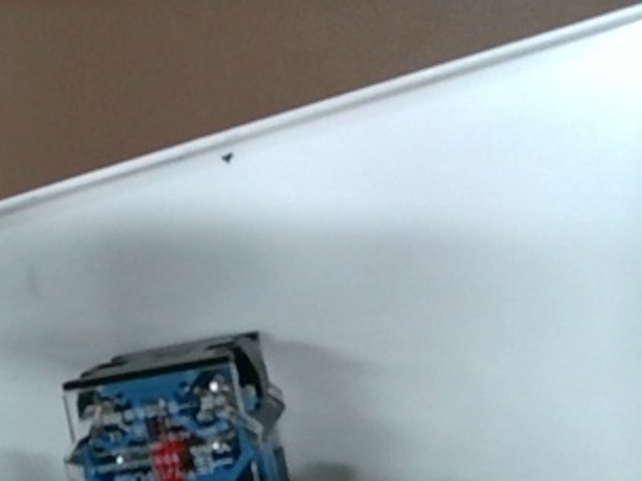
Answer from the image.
Which is the more distant of the spot at pixel (41, 456) and the spot at pixel (85, 140)?
spot at pixel (85, 140)
what is distance of the spot at pixel (334, 319) to the camera
I need it in mm. Number only.
176
Distance of the spot at pixel (545, 87) from the lens? I need it in mm. Number only.
166
how far apart the spot at pixel (520, 1) and the spot at pixel (254, 222)
I need it in mm. Number only.
232
What's the z-distance of the spot at pixel (520, 1) from the camera? I need it in mm. Number only.
358
Find the distance between the spot at pixel (480, 140) and the camera. I need it in mm. Number only.
169
